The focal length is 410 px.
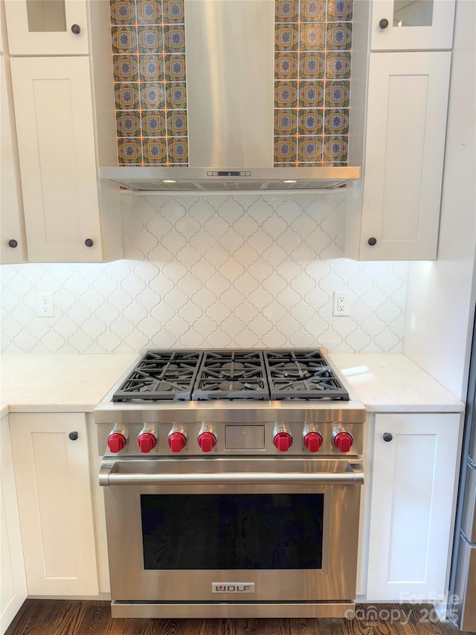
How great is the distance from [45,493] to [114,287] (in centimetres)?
94

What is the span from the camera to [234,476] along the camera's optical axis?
1.41 m

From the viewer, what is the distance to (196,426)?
1.44 metres

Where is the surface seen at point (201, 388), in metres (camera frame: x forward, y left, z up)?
(1.53, 0.14, -0.26)

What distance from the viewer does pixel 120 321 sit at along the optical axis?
6.65ft

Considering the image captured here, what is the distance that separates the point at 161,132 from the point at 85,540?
1.71 meters

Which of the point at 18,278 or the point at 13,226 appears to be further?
the point at 18,278

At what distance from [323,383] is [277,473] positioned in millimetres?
391

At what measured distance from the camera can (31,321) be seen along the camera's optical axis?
2025 mm

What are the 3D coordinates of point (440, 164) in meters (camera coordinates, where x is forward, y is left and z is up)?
(1.58, -0.78, 0.59)

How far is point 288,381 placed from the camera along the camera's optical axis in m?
1.60

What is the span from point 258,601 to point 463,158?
70.7 inches

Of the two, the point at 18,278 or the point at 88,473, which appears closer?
the point at 88,473

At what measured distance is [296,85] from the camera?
1776 mm

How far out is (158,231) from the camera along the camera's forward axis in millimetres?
1953

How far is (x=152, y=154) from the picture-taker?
5.96 feet

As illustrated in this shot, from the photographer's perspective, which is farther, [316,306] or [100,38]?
[316,306]

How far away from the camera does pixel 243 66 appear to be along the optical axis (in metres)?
1.59

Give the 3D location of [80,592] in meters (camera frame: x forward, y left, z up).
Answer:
(1.63, 0.63, -1.10)

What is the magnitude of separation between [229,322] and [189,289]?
0.85 feet

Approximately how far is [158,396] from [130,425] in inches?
5.3
